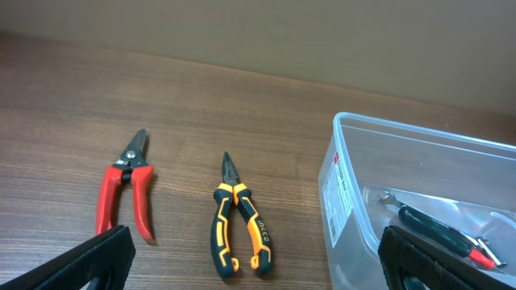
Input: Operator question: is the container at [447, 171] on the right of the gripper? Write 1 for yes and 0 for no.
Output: 1
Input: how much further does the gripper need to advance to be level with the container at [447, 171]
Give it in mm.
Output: 219
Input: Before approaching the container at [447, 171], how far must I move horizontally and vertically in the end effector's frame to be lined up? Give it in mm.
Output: right 246; down 108
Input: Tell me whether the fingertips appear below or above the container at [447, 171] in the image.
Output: below
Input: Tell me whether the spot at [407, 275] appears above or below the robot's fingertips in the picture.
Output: below
